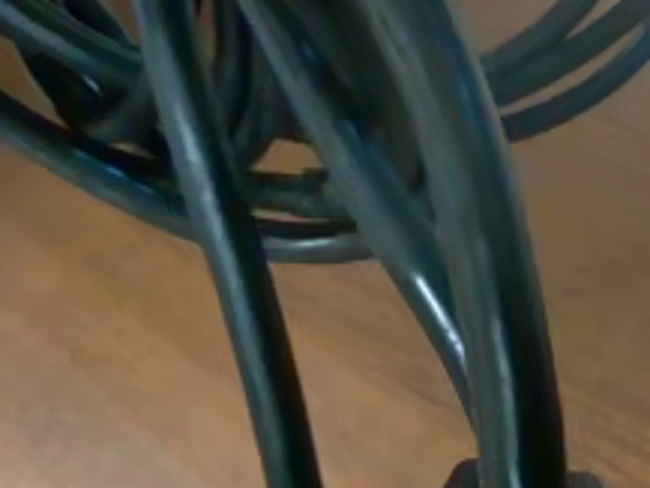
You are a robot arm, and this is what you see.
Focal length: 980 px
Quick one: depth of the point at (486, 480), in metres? 0.080 m
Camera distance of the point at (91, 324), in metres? 0.661 m
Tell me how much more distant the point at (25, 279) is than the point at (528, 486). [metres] 0.642 m
